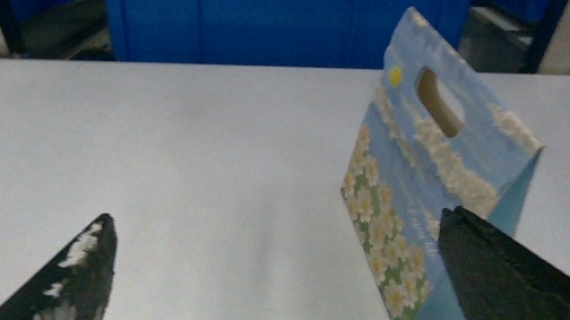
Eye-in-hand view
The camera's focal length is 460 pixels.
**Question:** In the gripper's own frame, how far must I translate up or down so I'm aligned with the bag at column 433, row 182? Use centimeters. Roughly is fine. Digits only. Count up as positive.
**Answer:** -7

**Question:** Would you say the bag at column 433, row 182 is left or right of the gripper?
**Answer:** right

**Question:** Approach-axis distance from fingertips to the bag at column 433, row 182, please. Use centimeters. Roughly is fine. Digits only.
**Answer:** 11

